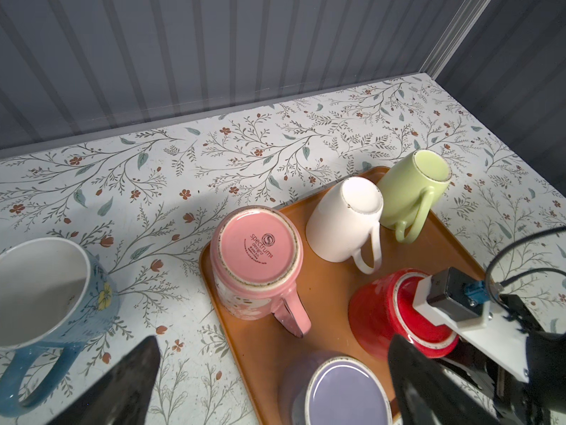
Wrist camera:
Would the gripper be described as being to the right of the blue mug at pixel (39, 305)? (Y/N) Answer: Y
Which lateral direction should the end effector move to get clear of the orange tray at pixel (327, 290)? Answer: left
